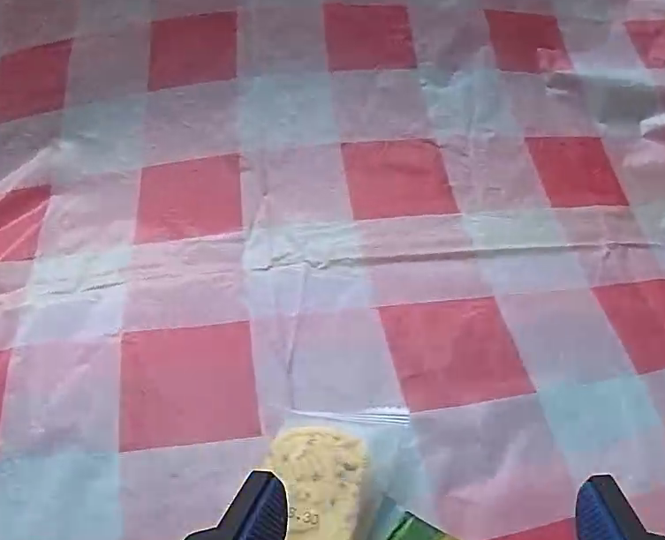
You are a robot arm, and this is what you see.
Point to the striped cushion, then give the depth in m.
I don't see a striped cushion.

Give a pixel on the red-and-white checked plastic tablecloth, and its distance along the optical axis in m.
(439, 191), 0.290 m

